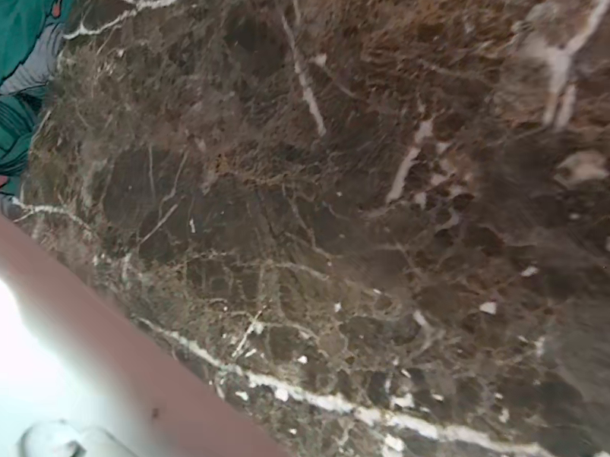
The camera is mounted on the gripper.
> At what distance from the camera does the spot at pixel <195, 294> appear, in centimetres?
Roughly 31.1 centimetres.
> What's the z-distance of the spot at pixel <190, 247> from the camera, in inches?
The spot at pixel <190, 247> sits about 12.7 inches away.
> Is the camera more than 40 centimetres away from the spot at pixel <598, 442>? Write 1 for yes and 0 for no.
0
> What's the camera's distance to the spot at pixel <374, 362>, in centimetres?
I'd estimate 22.9 centimetres.
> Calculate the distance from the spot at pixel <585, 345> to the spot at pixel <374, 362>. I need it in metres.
Estimated: 0.084 metres.
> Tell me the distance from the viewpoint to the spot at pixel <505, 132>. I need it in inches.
It's 8.2 inches away.
